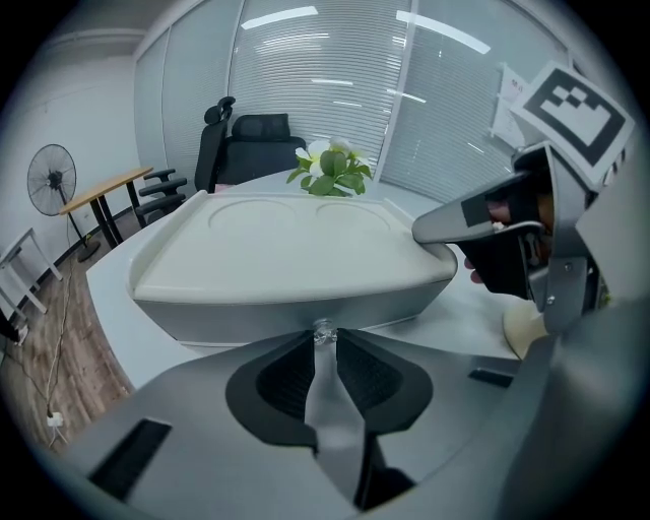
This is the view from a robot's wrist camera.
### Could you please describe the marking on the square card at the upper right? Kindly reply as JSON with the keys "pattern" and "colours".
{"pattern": "blocky square marker with a thick border", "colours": ["black", "white"]}

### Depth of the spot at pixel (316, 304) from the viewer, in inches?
3.7

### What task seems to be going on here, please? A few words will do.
Gripping a small clear knob, perhaps to pull open a drawer.

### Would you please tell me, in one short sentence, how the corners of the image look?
The corners are dark and rounded off, as with a fisheye lens.

